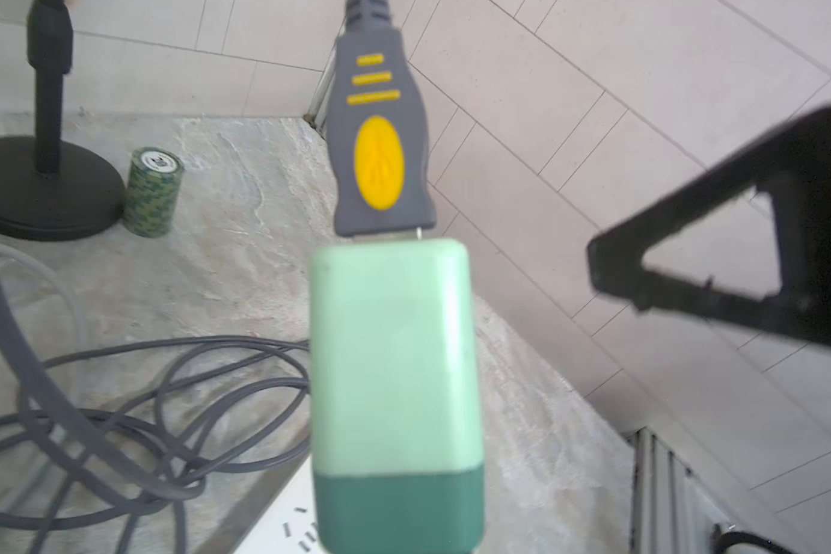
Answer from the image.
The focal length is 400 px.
- Which way should the camera turn, right or left, for the green roll to leave the frame before whatever is at the centre of the current view does?
[a] left [b] right
- [b]
- A person stands in front of the camera, facing it. Which of their hands, right or left, is farther from the green roll?
[a] left [b] right
- [a]
